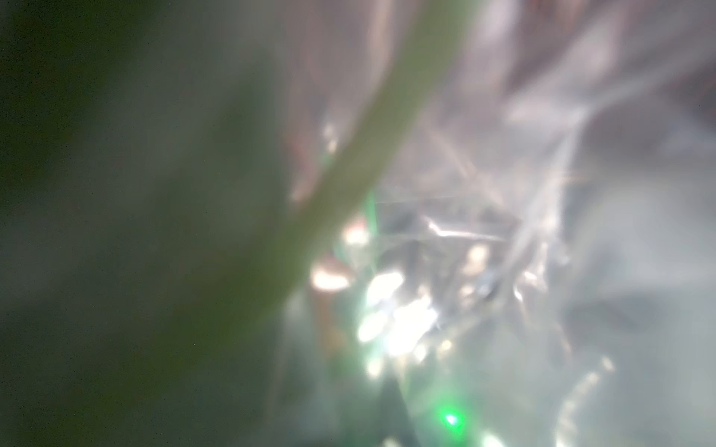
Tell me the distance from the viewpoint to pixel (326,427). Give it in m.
About 0.132 m
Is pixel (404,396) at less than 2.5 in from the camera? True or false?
False
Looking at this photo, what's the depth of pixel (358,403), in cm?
About 7.1 cm
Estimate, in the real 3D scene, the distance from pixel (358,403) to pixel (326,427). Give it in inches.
About 3.2 in
